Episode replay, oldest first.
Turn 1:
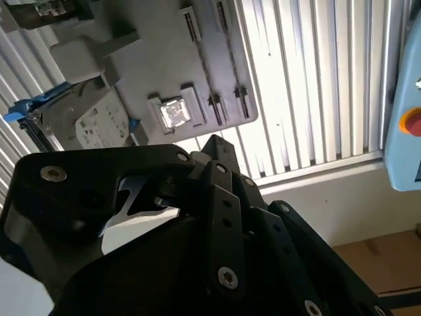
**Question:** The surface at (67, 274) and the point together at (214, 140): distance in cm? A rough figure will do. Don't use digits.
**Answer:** Ten centimetres

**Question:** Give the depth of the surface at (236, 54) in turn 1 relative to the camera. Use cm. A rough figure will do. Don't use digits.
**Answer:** Thirty-one centimetres

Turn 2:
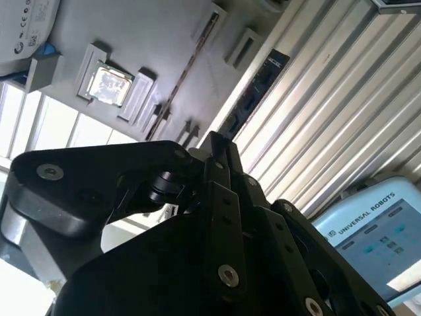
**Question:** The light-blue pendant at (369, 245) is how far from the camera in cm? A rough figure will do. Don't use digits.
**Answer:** Thirty-five centimetres

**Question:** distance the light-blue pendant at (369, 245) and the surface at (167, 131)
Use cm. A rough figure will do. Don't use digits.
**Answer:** Thirty centimetres

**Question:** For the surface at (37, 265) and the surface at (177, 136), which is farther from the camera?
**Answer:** The surface at (177, 136)

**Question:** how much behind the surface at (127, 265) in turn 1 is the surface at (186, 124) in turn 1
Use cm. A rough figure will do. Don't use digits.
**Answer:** Thirty centimetres

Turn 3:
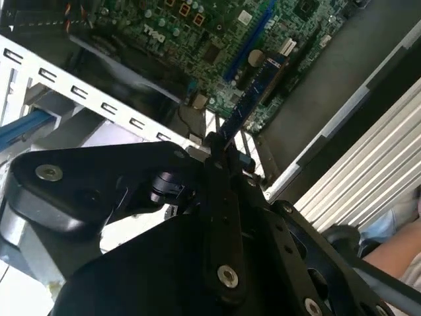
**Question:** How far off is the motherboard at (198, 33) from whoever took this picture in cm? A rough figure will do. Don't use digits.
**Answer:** Thirty-one centimetres

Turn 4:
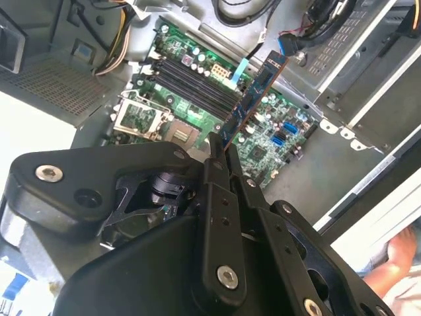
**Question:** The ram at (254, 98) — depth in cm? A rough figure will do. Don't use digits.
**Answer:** Fourteen centimetres

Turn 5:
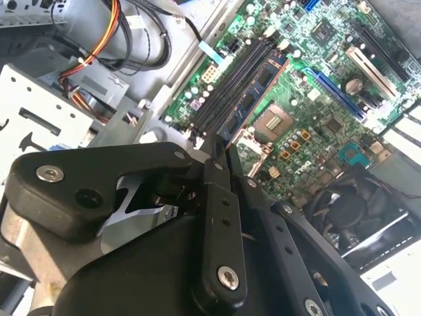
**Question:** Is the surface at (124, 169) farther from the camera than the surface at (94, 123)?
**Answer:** No

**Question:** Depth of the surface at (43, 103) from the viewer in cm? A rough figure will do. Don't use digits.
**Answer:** Eighteen centimetres

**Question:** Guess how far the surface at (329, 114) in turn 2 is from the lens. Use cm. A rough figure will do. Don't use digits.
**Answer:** Twenty-nine centimetres

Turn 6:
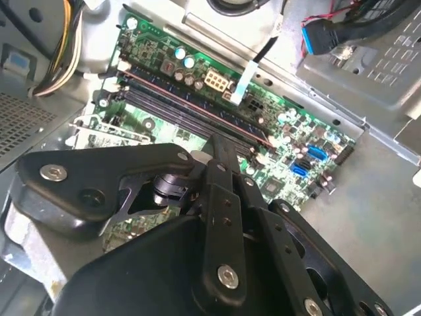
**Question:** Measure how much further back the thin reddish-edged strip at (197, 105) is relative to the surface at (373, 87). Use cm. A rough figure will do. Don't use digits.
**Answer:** Seven centimetres

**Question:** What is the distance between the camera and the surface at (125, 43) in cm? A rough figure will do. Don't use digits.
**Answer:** Twenty-one centimetres

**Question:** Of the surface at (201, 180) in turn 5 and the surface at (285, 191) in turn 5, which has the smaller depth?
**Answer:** The surface at (201, 180) in turn 5

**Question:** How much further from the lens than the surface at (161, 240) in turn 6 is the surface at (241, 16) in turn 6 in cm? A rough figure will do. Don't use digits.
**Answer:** Fourteen centimetres

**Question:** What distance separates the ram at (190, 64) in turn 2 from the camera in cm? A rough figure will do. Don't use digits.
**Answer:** Twenty-five centimetres

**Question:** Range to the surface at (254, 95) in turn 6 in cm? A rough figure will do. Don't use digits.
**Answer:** Twenty-four centimetres

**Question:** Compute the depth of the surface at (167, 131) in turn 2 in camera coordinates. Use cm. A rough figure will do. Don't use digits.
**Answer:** Twenty-eight centimetres

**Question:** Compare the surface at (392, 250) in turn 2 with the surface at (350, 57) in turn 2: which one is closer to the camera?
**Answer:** The surface at (350, 57) in turn 2

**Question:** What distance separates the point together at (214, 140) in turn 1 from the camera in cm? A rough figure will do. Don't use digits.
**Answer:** Fifteen centimetres

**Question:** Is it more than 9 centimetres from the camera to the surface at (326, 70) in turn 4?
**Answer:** Yes

